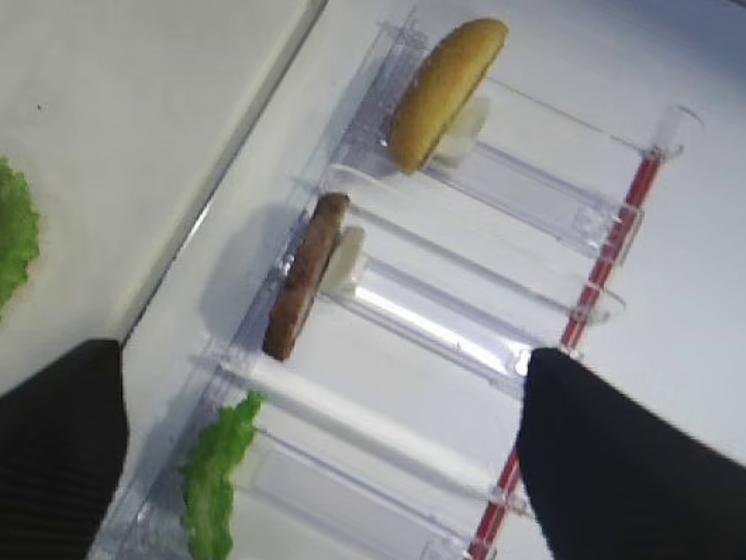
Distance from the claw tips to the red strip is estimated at 30.3cm.
